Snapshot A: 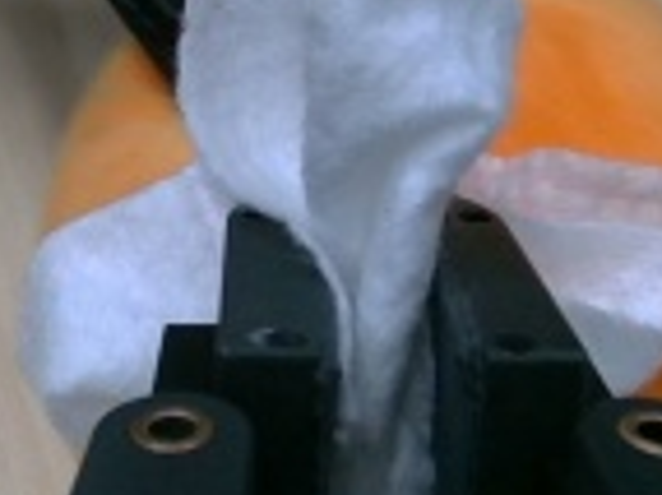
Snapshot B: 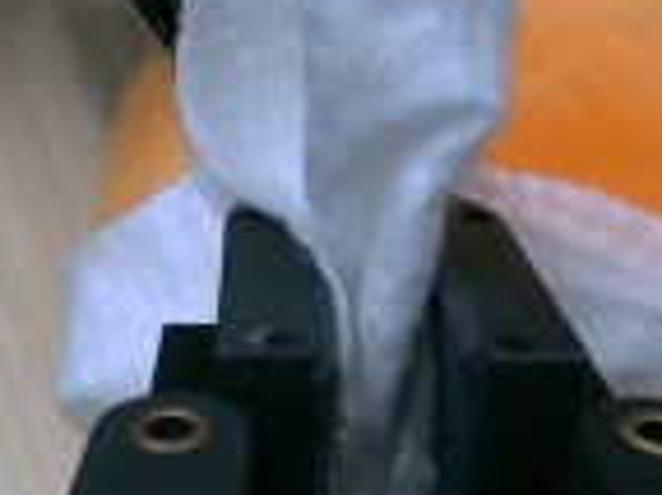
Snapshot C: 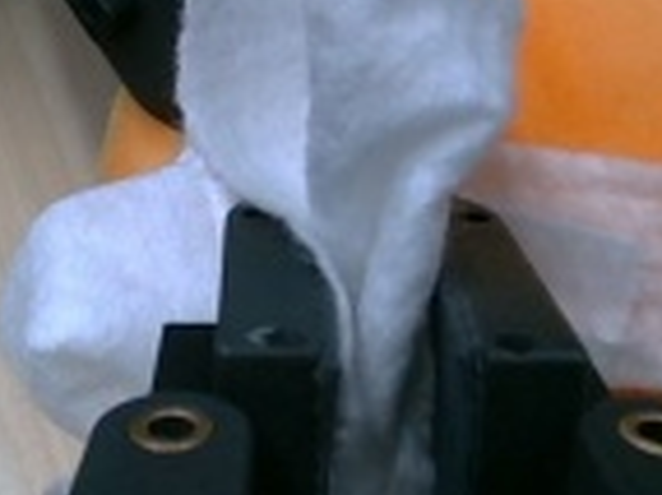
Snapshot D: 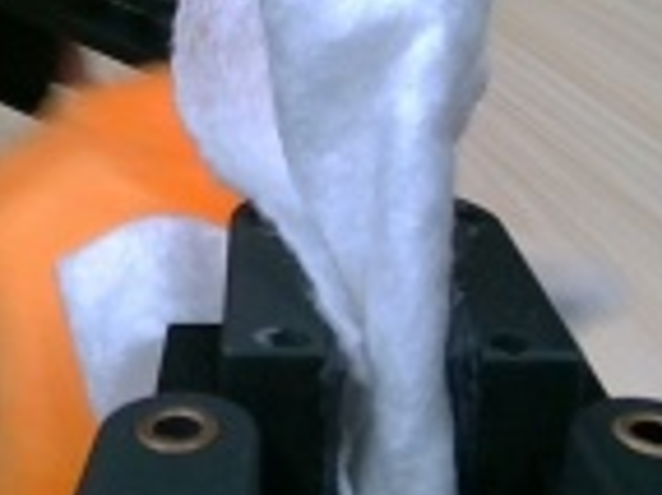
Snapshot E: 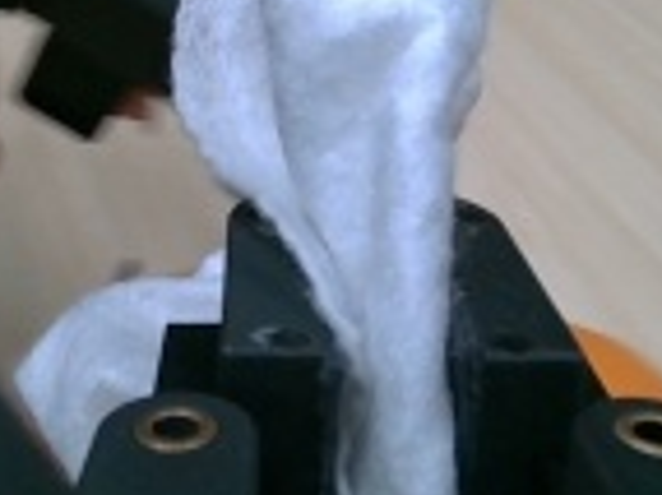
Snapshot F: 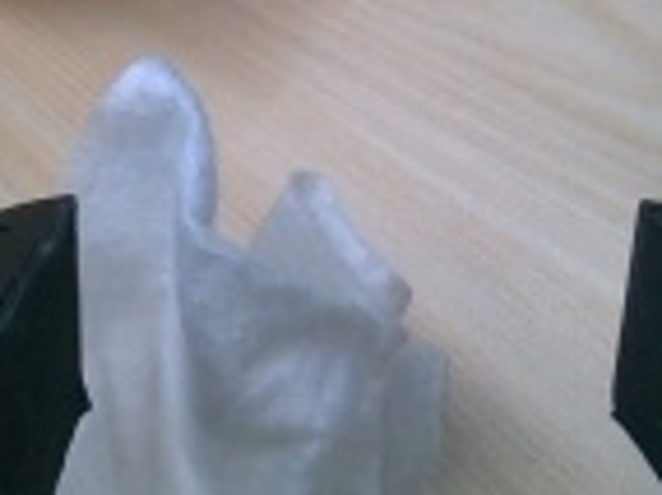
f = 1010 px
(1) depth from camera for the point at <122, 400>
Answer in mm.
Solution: 102 millimeters
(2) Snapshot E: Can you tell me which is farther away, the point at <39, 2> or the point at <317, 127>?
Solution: the point at <39, 2>
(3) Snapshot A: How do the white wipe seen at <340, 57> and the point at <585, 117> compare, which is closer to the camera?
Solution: the white wipe seen at <340, 57>
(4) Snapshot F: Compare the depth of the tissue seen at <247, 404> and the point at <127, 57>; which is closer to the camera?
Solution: the tissue seen at <247, 404>
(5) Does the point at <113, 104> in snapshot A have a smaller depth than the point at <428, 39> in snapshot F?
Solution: yes
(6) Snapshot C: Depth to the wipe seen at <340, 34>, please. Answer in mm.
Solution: 79 millimeters
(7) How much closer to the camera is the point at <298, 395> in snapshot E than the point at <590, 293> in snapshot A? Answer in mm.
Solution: 21 millimeters
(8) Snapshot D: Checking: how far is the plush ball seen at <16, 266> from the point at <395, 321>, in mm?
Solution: 49 millimeters
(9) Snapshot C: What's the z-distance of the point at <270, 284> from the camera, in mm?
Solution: 80 millimeters
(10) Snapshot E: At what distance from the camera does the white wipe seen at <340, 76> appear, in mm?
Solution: 85 millimeters
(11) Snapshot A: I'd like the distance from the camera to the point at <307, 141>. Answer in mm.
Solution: 82 millimeters
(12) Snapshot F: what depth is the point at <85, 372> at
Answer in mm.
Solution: 105 millimeters
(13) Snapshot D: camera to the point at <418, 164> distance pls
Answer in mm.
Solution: 84 millimeters
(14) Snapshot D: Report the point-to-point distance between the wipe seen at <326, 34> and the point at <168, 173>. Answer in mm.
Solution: 43 millimeters
